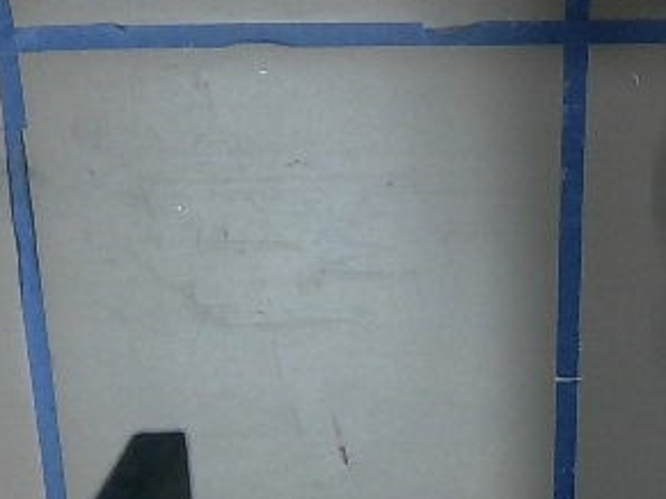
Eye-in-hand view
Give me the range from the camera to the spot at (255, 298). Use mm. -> Approx. 458 mm.
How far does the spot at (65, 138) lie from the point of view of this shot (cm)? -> Approx. 44.7 cm.
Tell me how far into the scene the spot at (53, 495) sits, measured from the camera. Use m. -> Approx. 0.483 m.
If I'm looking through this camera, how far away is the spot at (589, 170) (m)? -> Approx. 0.436 m.
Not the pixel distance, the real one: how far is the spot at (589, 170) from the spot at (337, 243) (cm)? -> Approx. 11.1 cm.
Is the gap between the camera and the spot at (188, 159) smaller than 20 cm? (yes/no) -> No.
